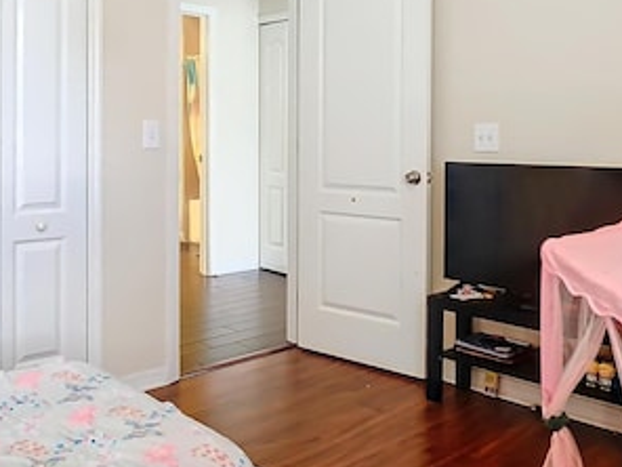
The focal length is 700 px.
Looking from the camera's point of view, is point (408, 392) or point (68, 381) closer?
point (68, 381)

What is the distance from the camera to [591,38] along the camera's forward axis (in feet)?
9.68

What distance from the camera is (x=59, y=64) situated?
117 inches

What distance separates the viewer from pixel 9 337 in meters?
2.98

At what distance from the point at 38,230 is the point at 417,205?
1756mm

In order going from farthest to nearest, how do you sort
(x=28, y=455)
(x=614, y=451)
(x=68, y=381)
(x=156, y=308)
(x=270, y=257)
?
(x=270, y=257) > (x=156, y=308) > (x=614, y=451) > (x=68, y=381) > (x=28, y=455)

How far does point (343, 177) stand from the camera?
12.3ft

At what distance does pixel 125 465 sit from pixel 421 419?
166 cm

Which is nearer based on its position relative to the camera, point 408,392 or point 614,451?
point 614,451

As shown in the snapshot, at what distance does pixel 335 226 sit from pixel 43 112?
163cm

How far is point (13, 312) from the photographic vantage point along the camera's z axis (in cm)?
298

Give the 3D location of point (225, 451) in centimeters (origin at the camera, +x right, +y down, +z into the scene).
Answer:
(-22, 55, 192)

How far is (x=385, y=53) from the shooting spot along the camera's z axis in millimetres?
3477

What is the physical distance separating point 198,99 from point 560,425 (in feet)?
16.4

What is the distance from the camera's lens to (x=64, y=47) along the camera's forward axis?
2961 mm

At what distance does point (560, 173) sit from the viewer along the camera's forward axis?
2857 mm

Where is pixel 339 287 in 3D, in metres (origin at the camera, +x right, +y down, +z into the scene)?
(0.15, 0.27, 3.87)

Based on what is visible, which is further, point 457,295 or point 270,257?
point 270,257

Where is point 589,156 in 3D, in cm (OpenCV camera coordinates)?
(119, -34, 302)

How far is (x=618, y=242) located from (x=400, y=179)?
1.67 metres

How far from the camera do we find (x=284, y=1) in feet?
18.6

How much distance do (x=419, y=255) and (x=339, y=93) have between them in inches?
37.3

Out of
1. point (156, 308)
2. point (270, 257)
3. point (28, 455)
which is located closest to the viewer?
point (28, 455)
